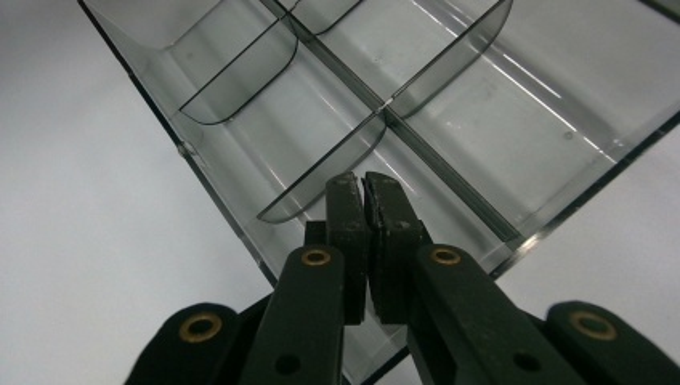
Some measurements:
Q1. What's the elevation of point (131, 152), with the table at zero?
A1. roughly 0.0 centimetres

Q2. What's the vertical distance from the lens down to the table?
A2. roughly 13.6 centimetres

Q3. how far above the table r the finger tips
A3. roughly 2.6 centimetres

